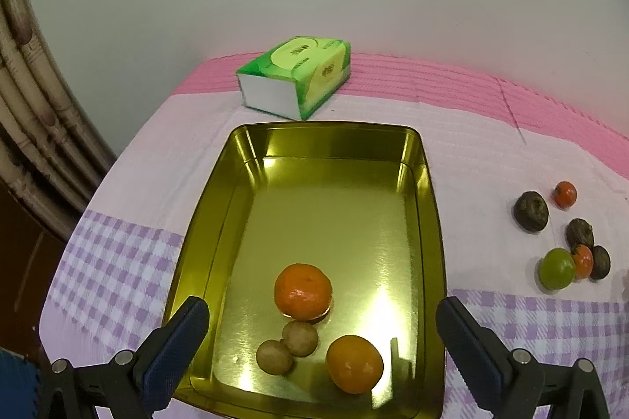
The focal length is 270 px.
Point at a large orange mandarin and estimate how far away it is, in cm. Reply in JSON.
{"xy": [303, 289], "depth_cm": 17.0}
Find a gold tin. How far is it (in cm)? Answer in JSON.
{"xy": [340, 198], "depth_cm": 24.6}
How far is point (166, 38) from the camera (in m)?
0.429
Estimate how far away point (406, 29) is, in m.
0.355
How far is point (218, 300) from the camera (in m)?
0.201
